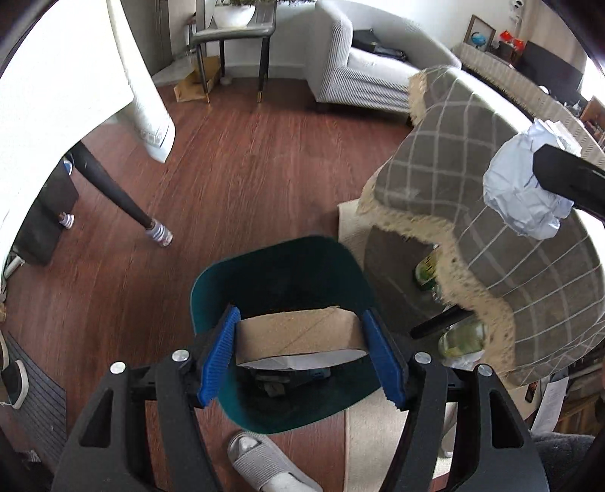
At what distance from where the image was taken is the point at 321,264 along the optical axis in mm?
368

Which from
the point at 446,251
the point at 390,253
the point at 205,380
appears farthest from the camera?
the point at 390,253

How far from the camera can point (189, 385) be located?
0.197ft

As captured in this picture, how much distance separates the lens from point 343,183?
0.772 m

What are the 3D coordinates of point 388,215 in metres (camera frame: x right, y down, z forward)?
(0.117, -0.048, 0.291)

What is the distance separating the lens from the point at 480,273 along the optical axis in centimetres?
15.8

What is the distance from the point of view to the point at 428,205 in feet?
0.787

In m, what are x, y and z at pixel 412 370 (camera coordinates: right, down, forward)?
(0.041, 0.044, 0.071)

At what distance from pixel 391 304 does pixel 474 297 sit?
273 millimetres

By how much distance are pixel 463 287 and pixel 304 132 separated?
3.026ft

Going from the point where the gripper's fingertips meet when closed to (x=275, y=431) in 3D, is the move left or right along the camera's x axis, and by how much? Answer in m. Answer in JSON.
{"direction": "left", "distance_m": 0.027}

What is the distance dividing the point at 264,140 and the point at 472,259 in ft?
2.880

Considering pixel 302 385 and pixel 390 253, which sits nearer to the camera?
pixel 302 385

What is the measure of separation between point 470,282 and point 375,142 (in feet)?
3.107

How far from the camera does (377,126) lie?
102.1 cm

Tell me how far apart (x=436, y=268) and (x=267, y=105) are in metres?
1.151

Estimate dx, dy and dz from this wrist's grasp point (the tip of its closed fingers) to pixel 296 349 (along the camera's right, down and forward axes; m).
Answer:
(-0.002, 0.007, -0.038)

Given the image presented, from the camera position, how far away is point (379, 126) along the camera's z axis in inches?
40.42

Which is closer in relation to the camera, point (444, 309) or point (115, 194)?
point (115, 194)

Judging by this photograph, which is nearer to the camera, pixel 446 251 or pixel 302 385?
pixel 446 251

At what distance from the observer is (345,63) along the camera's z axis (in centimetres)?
71.5

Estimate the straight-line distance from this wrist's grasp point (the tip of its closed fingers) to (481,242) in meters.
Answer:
0.163

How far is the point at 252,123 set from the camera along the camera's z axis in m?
0.917

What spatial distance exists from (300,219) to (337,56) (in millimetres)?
707

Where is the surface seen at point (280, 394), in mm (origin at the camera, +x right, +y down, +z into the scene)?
(-41, 295, 412)

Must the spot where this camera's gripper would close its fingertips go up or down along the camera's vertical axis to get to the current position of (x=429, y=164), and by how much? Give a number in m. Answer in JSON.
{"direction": "up", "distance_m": 0.127}

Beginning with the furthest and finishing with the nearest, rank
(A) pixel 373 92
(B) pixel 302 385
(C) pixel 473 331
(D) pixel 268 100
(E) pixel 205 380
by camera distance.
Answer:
(D) pixel 268 100 → (A) pixel 373 92 → (B) pixel 302 385 → (C) pixel 473 331 → (E) pixel 205 380
